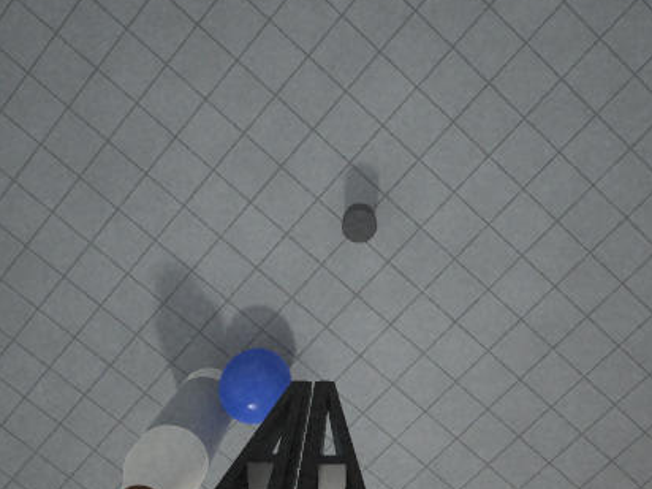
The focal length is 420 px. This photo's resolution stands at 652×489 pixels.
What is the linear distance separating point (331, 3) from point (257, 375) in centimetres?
28.1

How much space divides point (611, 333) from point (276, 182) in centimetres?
30.3

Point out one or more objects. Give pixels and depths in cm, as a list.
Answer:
- bottle [171,456]: 28.1 cm
- ball [253,385]: 31.9 cm
- cylinder [360,223]: 30.5 cm

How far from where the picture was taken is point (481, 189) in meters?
0.327

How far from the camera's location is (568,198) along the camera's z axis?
1.058 feet

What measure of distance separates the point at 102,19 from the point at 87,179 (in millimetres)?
122

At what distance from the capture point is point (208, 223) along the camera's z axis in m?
0.352

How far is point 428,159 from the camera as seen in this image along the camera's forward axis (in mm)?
326

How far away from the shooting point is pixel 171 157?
0.343 meters

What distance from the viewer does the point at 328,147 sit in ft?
1.084

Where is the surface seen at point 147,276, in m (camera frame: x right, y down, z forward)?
(-0.148, 0.026, 0.365)

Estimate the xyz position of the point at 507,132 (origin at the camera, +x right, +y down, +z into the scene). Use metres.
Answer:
(0.140, -0.086, 0.316)

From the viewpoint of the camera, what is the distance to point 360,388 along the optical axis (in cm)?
37.1

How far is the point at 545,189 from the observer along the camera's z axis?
0.323 metres

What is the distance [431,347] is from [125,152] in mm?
295
